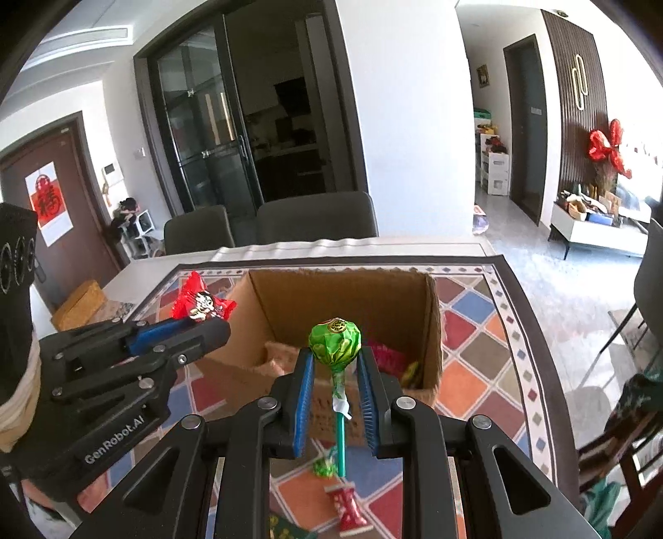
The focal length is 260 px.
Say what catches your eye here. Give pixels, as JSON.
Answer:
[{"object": "red candy", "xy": [346, 510]}]

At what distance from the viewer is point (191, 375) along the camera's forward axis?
1.249ft

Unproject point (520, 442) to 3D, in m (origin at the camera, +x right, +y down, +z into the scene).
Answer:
(0.226, 0.191, 0.205)

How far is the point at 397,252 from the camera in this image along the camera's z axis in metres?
0.598

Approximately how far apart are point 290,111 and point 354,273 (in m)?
3.560

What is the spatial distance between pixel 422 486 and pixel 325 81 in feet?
5.304

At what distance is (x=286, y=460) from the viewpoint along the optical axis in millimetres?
254

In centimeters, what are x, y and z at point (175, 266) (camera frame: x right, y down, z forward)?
(-56.3, -6.8, 77.4)

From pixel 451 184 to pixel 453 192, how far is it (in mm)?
49

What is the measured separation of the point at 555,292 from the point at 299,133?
11.271 ft

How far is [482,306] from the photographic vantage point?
0.404m

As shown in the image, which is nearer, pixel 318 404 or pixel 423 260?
pixel 318 404

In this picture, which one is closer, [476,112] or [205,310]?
[205,310]

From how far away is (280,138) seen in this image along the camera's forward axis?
3122 mm

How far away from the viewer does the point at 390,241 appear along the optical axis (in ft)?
2.119

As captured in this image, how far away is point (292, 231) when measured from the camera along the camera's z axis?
0.747 metres

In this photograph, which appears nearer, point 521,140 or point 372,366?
point 372,366

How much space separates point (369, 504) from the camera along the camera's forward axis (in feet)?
0.651
